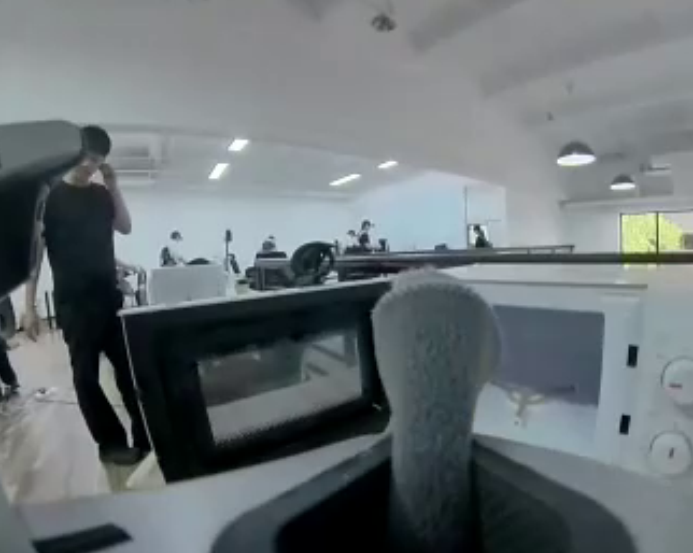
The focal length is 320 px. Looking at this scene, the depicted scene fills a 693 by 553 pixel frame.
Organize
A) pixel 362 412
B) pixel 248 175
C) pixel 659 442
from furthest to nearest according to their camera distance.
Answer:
pixel 248 175, pixel 362 412, pixel 659 442

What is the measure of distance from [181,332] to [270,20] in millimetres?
3945

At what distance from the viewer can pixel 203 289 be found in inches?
85.28

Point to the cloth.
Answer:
[435, 369]

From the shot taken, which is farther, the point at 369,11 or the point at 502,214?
the point at 502,214

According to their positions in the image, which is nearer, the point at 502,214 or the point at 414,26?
the point at 414,26

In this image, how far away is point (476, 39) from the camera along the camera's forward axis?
3.33 m

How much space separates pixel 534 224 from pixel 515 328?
6.22 m

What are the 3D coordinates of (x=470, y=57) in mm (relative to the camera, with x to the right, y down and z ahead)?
(1540, -3019, 3692)

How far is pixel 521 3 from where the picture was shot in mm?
2538

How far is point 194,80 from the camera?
2.97 meters

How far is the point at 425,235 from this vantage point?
21.188 feet

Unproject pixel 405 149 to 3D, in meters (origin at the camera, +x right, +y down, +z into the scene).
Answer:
(0.758, -1.739, 4.214)

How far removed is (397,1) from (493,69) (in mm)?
1870

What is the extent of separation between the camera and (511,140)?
5.03 metres

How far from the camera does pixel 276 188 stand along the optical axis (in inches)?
264.79

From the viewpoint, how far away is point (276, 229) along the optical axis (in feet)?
22.56

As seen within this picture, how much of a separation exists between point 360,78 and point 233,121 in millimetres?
1626
